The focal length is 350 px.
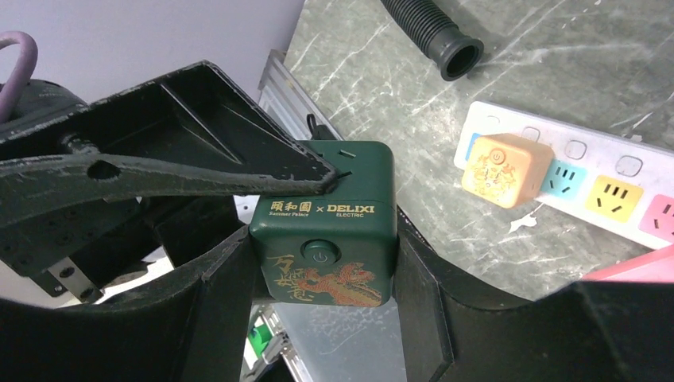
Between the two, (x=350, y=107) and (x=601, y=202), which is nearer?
(x=601, y=202)

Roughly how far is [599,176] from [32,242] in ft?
1.287

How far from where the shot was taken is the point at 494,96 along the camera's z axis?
0.392 meters

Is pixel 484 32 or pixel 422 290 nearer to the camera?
pixel 422 290

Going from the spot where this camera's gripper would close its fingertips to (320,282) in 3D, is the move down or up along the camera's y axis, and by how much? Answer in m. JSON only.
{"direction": "down", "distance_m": 0.020}

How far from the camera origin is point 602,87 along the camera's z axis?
1.045 ft

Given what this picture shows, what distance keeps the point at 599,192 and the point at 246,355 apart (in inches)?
40.54

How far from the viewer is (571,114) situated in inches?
13.40

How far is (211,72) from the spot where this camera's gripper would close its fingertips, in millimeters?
87

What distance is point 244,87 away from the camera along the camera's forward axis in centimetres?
72.2

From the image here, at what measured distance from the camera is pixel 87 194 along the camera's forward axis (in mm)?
117

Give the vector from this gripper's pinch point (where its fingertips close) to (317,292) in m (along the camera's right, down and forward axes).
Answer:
(-0.005, 0.026, 0.000)

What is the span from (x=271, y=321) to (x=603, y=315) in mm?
951

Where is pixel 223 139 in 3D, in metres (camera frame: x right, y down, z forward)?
(-0.049, -0.020, 0.142)

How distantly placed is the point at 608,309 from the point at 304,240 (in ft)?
0.342

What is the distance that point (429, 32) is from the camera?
0.390 metres

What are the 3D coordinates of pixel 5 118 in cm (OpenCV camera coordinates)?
(-16.9, -3.5, 17.1)

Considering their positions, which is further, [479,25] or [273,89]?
[273,89]

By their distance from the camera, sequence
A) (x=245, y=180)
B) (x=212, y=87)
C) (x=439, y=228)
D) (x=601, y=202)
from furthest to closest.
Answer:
(x=439, y=228) > (x=601, y=202) > (x=212, y=87) > (x=245, y=180)

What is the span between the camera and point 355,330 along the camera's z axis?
63.8 centimetres

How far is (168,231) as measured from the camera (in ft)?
0.610

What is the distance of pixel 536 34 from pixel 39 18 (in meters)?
0.603

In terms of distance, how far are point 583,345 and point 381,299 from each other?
0.122 metres

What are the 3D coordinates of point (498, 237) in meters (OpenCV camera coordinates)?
(0.187, 0.058, 0.414)

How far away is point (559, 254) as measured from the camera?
368 millimetres

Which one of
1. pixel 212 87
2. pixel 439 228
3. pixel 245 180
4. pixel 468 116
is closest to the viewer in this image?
pixel 245 180

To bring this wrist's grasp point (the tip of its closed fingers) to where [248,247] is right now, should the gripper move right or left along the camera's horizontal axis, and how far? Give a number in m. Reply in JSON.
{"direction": "left", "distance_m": 0.028}
